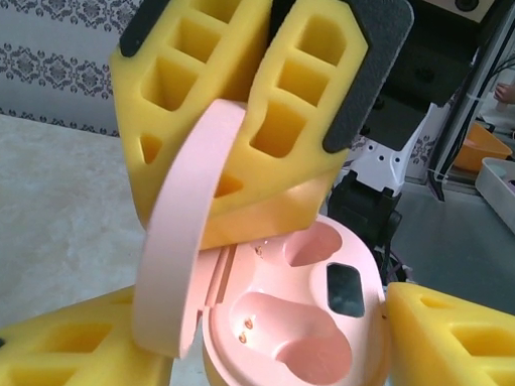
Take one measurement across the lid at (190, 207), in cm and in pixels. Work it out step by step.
Actual size ≈ 4.6 cm
Edge pixels: (159, 353), (213, 101)
Size in the image = √((213 − 159)² + (353 − 101)²) = 258 px
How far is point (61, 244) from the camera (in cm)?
48.4
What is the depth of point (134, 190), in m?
0.08
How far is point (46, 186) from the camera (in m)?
0.57
